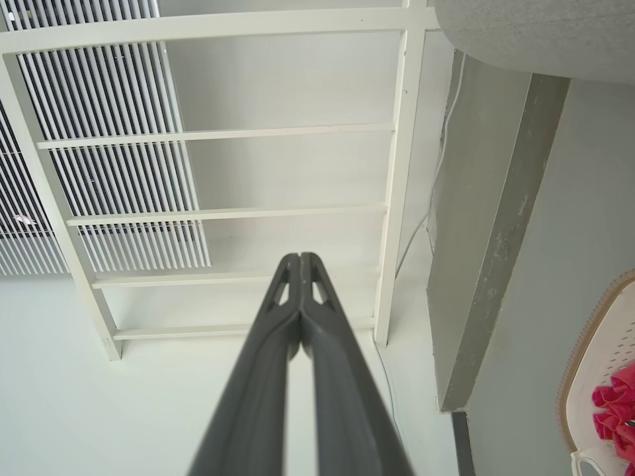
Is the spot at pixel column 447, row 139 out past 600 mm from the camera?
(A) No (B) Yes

B

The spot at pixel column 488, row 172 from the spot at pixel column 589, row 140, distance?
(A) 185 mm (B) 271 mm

A

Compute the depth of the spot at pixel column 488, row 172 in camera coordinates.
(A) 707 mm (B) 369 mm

A

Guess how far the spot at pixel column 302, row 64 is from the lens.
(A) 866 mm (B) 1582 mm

A

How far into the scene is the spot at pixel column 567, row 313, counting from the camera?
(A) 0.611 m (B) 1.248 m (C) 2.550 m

A

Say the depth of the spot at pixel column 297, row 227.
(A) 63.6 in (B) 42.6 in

B

